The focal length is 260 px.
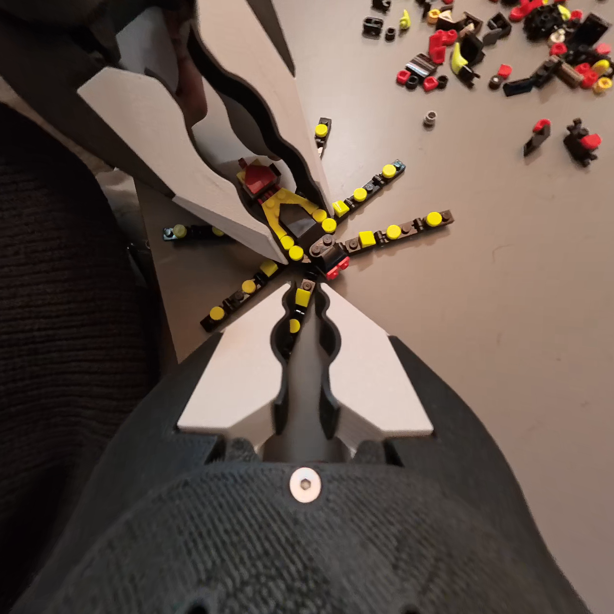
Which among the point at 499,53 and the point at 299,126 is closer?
the point at 299,126

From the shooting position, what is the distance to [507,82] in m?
0.17

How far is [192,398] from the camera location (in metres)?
0.07

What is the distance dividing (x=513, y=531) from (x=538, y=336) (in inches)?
5.22

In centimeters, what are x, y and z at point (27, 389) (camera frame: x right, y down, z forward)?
(-13.3, 3.9, 12.2)

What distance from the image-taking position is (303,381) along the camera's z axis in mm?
147

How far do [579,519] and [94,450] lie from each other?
245mm

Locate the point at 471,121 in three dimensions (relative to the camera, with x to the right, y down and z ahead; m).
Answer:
(0.109, -0.123, 0.170)

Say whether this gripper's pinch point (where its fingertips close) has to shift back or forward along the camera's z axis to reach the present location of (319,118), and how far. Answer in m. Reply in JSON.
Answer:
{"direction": "forward", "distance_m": 0.027}

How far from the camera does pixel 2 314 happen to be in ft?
0.40

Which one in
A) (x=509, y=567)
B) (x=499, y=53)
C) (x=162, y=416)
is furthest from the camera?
(x=499, y=53)

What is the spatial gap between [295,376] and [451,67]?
0.23 metres

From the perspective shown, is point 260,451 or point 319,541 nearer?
point 319,541

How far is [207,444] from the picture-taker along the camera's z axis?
6.0 centimetres

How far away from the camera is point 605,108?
164 millimetres

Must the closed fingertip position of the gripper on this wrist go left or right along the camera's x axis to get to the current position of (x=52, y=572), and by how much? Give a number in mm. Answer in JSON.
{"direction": "left", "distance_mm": 42}

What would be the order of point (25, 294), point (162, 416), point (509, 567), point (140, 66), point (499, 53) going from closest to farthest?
point (509, 567) < point (162, 416) < point (140, 66) < point (25, 294) < point (499, 53)

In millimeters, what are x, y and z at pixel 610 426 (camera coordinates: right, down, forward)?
(154, 61, 131)

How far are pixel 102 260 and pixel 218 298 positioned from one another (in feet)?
0.23

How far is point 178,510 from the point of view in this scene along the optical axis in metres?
0.05

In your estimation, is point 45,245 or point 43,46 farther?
point 45,245

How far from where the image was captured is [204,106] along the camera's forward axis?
0.15m

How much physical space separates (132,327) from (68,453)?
68 millimetres

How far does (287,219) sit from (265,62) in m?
0.07

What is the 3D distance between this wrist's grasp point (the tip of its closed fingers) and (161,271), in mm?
95

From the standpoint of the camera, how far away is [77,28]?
0.281 feet

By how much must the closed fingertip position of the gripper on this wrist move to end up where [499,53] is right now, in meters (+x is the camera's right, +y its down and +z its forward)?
(0.133, -0.160, 0.025)
